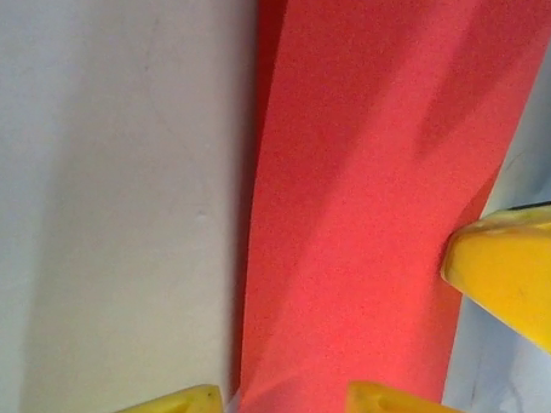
From the camera's point of view, how much farther is the red sheet seen at (395, 120) than pixel (162, 82)? No need to be exact. 4 centimeters.
Tell me the distance between the camera and pixel (483, 59). No need to be exact. 12 centimeters.
Note to self: check how much farther pixel (388, 183) is from the camera than pixel (147, 167). No need to be exact. 4 centimeters.
Can you see whether pixel (93, 394) or pixel (522, 217) is farther from the camera? Pixel (522, 217).
Is it more than 6 centimeters from the camera to pixel (292, 73)? Write 1 for yes and 0 for no. 1
Distance of the red sheet seen at (395, 120) relative to pixel (292, 73)? No need to be exact. 3 centimeters.
How distant is pixel (147, 167) from pixel (522, 217)? No need to be exact. 12 centimeters.
